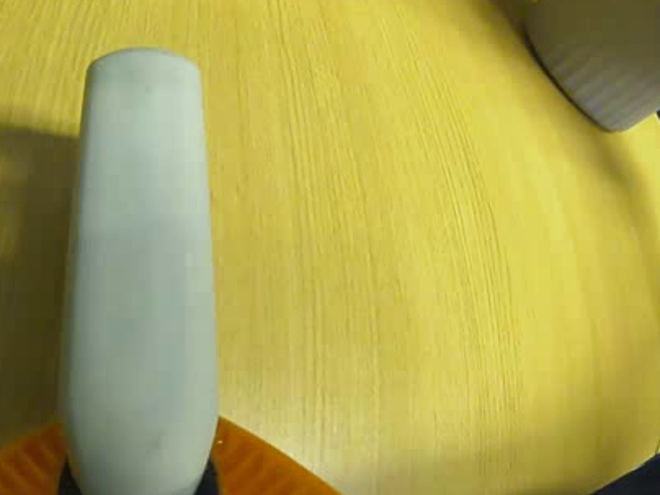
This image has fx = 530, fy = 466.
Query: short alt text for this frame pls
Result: A smooth pale grey piece with orange at its base against a yellowish wood-grain surface.
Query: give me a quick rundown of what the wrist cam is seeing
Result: The view is mostly a yellowish wood-grain surface with a curved edge on the right. A long, smooth pale grey piece takes up the left side, with something orange on either side of its lower end. A greyish object is cut off in the top right corner, and there's a dark patch in the bottom right.
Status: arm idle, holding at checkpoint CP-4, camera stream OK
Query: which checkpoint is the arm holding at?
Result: The arm is holding at checkpoint CP-4.
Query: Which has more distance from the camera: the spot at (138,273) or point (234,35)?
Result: point (234,35)
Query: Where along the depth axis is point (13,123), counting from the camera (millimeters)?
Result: 198
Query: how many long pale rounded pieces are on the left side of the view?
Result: There is one long pale rounded piece on the left.
